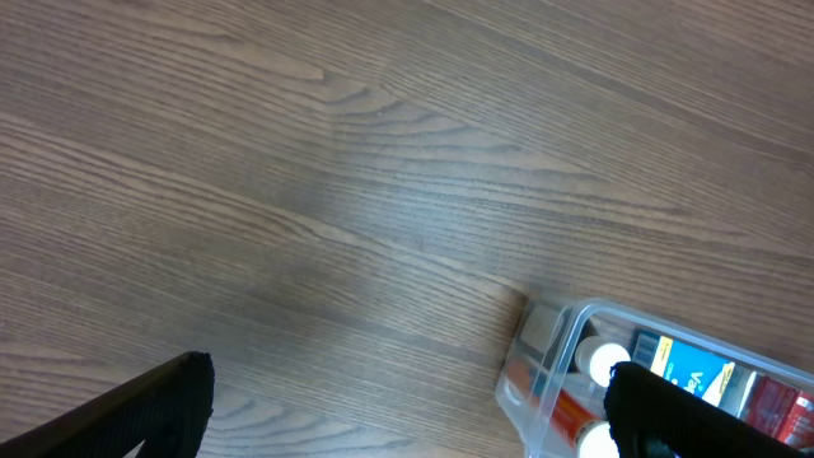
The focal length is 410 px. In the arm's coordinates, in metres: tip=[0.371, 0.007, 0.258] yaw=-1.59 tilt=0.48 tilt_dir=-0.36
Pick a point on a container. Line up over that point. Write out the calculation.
Container: pixel (761, 389)
Where the gripper would land: (354, 267)
Offset right in the picture ≈ 0.351 m
Offset up in the picture ≈ -0.105 m
Picture right, in the arm's axes = (cos(yaw), sin(yaw)) = (cos(-1.59), sin(-1.59)) = (-0.019, -1.000)
Picture up, in the arm's axes = (-sin(yaw), cos(yaw)) = (1.000, -0.019)
Move = offset right * picture right + offset up * picture up = 0.351 * (-0.019, -1.000) + (-0.105) * (1.000, -0.019) = (-0.112, -0.349) m
Goal = tip + move = (0.371, 0.007) + (-0.112, -0.349) = (0.259, -0.342) m
Length of the move = sqrt((-0.112)^2 + (-0.349)^2) = 0.367 m
Already lined up (within 0.02 m)? 0.367 >= 0.02, so no
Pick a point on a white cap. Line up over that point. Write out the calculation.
White cap: pixel (598, 355)
Where the gripper would land: (354, 267)
Offset right in the picture ≈ 0.153 m
Offset up in the picture ≈ -0.048 m
Picture right, in the arm's axes = (cos(yaw), sin(yaw)) = (cos(-1.59), sin(-1.59)) = (-0.019, -1.000)
Picture up, in the arm's axes = (-sin(yaw), cos(yaw)) = (1.000, -0.019)
Move = offset right * picture right + offset up * picture up = 0.153 * (-0.019, -1.000) + (-0.048) * (1.000, -0.019) = (-0.051, -0.152) m
Goal = tip + move = (0.371, 0.007) + (-0.051, -0.152) = (0.320, -0.145) m
Length of the move = sqrt((-0.051)^2 + (-0.152)^2) = 0.160 m
Already lined up (within 0.02 m)? 0.160 >= 0.02, so no
